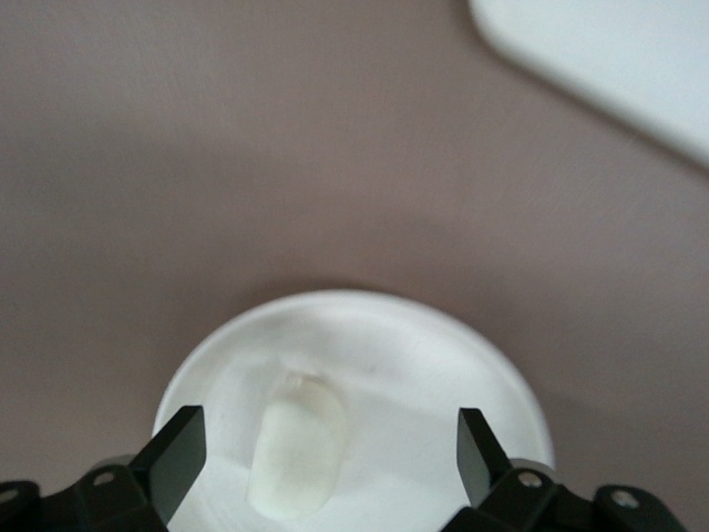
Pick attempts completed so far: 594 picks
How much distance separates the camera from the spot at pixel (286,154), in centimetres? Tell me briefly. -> Its depth is about 20.5 centimetres.
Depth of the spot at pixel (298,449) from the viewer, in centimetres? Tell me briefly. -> 21.3 centimetres, roughly.
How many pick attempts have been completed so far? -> 594 picks
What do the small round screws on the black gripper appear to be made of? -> metal
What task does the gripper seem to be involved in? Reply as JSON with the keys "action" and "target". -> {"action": "pick up or place", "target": "pale oblong item"}
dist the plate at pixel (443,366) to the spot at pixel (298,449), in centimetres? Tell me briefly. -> approx 8.3 centimetres
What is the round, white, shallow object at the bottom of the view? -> a plate
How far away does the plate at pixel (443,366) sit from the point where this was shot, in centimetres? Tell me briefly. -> 21.3 centimetres or so.
